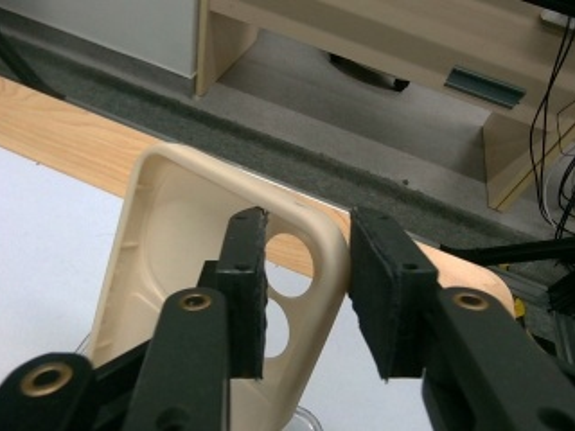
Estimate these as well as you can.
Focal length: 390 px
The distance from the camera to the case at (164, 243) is 162 millimeters.
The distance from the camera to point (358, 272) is 96 millimeters.
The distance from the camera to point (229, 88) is 1584 millimeters.
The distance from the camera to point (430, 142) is 1632 millimeters.
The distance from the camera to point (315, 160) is 1398 millimeters.
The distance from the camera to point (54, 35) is 1477 millimeters.
